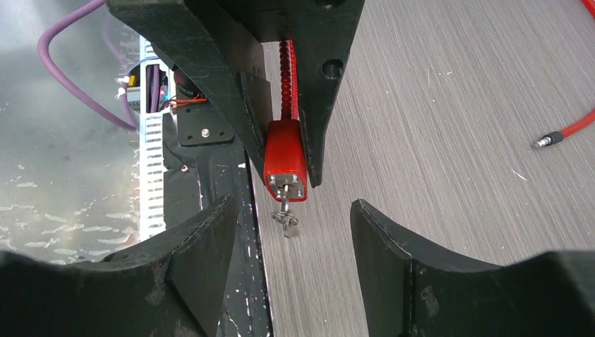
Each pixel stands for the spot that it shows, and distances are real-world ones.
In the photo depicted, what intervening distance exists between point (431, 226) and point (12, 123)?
1.763ft

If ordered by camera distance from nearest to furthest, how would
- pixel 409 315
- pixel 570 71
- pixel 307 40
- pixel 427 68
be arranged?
pixel 409 315 < pixel 307 40 < pixel 427 68 < pixel 570 71

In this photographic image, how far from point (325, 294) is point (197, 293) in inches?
10.94

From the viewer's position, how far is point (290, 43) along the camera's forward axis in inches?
6.30

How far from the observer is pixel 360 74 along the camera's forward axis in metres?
0.46

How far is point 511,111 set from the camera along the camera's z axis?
0.47m

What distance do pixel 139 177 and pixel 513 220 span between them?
486mm

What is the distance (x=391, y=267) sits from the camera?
0.08 m

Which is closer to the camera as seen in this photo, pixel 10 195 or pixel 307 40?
pixel 307 40

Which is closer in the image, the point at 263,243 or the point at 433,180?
the point at 263,243

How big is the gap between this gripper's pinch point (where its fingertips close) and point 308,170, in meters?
0.02

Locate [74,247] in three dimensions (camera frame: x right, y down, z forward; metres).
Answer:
(-0.244, 0.085, 0.327)

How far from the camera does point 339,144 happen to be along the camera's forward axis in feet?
1.36

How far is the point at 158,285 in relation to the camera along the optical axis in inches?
2.57

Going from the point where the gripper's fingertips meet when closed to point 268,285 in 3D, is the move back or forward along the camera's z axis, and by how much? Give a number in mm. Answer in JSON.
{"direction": "forward", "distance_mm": 189}

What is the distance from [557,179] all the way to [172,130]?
54.2 cm

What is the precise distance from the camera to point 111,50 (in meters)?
0.43

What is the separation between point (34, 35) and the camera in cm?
42.1

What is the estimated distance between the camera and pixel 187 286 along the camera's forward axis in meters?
0.08

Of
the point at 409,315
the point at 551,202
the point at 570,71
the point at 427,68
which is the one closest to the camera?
the point at 409,315

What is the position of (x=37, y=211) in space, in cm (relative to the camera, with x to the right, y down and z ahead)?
(-29.3, 4.7, 33.6)

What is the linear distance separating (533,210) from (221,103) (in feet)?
1.52

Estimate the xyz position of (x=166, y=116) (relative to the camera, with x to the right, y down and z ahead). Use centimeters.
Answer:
(-17.3, -6.9, 39.4)

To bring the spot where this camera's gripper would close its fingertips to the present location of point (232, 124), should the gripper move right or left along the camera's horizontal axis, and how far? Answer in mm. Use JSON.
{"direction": "left", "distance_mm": 26}

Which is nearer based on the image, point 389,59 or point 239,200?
point 239,200

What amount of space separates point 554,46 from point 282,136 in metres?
0.64

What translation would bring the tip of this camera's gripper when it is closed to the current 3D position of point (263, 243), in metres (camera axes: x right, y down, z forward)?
(-0.039, 0.069, 0.205)
